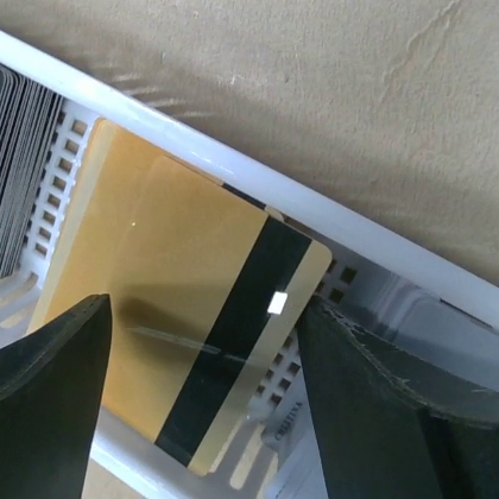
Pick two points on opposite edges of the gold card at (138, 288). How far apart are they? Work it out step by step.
Real size ≈ 7.4 cm
Opposite edges: (57, 242), (269, 362)
Size in the image = √((269 - 57)² + (362 - 242)²) = 244 px
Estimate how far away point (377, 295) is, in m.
0.149
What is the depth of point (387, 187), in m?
0.150
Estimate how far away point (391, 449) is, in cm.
7.3
